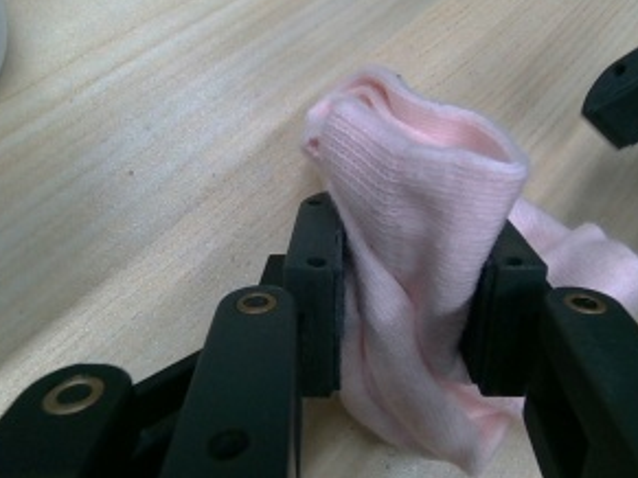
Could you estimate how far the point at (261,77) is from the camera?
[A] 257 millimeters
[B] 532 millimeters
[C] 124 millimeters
[C] 124 millimeters

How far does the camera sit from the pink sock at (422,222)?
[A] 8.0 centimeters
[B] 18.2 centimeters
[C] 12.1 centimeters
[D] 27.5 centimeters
[A] 8.0 centimeters

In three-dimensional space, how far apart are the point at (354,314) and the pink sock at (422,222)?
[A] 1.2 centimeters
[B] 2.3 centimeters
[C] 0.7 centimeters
[B] 2.3 centimeters

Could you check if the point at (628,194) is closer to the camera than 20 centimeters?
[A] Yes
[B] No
[A] Yes

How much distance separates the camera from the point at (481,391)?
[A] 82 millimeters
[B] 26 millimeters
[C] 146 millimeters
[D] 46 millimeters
[A] 82 millimeters

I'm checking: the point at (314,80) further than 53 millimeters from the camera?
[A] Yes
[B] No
[A] Yes

